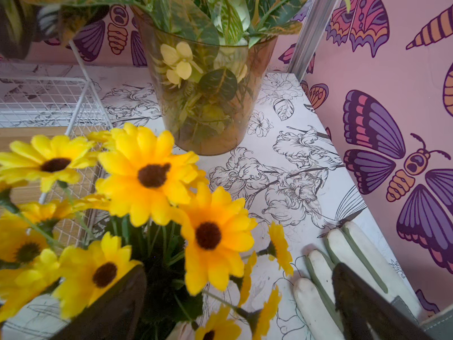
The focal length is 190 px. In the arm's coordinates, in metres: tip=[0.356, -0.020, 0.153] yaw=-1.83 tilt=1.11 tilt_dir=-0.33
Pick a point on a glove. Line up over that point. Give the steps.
Glove: pixel (325, 265)
Where the gripper would land: (240, 275)
Offset right in the picture ≈ 0.123 m
Offset up in the picture ≈ 0.036 m
Picture right, in the arm's axes = (cos(yaw), sin(yaw)) = (cos(-1.83), sin(-1.83)) = (-0.256, -0.967)
Picture up, in the arm's axes = (-sin(yaw), cos(yaw)) = (0.967, -0.256)
Move = offset right × picture right + offset up × picture up = 0.123 × (-0.256, -0.967) + 0.036 × (0.967, -0.256) = (0.003, -0.128) m
Target = tip + move = (0.356, -0.020) + (0.003, -0.128) = (0.359, -0.148) m
Distance to move = √(0.003² + (-0.128)²) = 0.128 m
Already lined up (within 0.02 m)? 0.128 ≥ 0.02, so no
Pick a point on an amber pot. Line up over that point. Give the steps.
Amber pot: pixel (207, 111)
Where the gripper would land: (240, 275)
Offset right in the picture ≈ -0.036 m
Offset up in the picture ≈ 0.178 m
Picture right, in the arm's axes = (cos(yaw), sin(yaw)) = (cos(-1.83), sin(-1.83)) = (-0.256, -0.967)
Picture up, in the arm's axes = (-sin(yaw), cos(yaw)) = (0.967, -0.256)
Move = offset right × picture right + offset up × picture up = -0.036 × (-0.256, -0.967) + 0.178 × (0.967, -0.256) = (0.181, -0.011) m
Target = tip + move = (0.356, -0.020) + (0.181, -0.011) = (0.537, -0.031) m
Distance to move = √(0.181² + (-0.011)²) = 0.181 m
Already lined up (within 0.02 m)? 0.181 ≥ 0.02, so no
